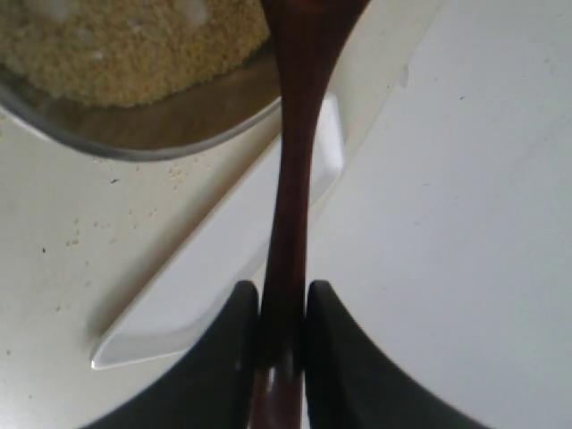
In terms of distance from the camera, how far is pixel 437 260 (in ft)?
1.653

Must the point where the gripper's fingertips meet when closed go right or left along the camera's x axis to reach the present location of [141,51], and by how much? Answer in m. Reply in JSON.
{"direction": "left", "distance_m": 0.034}

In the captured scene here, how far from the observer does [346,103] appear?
38.9cm

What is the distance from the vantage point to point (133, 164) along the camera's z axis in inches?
8.43

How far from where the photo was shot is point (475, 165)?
447mm

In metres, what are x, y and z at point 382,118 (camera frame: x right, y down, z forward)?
(0.109, -0.086, 0.492)

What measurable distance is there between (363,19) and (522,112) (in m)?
0.196

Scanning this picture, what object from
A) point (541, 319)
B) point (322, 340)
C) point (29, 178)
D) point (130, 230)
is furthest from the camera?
point (541, 319)

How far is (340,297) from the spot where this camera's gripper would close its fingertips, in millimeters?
504

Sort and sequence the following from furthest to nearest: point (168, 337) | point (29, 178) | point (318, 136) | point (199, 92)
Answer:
point (168, 337) → point (318, 136) → point (29, 178) → point (199, 92)

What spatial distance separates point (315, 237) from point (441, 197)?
0.606 ft

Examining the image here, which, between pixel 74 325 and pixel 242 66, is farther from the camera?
pixel 74 325

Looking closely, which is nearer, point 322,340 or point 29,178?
point 322,340

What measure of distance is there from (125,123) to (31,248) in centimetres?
12.4

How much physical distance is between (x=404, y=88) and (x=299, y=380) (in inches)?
16.42

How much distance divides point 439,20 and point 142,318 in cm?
37.7

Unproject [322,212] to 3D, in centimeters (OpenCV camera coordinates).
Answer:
(5.0, 2.2, 57.9)

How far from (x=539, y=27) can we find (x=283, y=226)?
0.382m

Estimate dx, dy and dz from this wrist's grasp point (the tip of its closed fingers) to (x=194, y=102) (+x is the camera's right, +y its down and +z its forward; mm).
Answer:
(-25, -59, 6)

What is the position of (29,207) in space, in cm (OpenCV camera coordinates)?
(-10.3, 0.5, 18.0)

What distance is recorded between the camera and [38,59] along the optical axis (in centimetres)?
8.4

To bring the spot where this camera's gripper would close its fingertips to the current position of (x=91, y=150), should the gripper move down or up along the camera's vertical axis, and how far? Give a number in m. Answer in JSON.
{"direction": "up", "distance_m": 0.041}

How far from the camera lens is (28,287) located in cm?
21.2

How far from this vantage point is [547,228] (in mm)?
424

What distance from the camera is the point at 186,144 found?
11.7 cm

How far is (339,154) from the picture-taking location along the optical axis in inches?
17.06

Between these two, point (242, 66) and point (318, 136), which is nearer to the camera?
point (242, 66)
